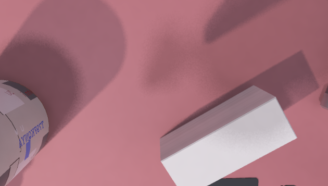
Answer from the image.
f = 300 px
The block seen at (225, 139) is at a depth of 208 mm.
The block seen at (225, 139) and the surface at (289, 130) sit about 44 mm from each other.
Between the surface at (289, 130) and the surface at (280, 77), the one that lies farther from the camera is the surface at (280, 77).
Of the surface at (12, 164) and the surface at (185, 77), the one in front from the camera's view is the surface at (12, 164).
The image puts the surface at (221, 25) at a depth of 239 mm.
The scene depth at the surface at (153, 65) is 244 mm.
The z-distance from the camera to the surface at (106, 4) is 233 mm.
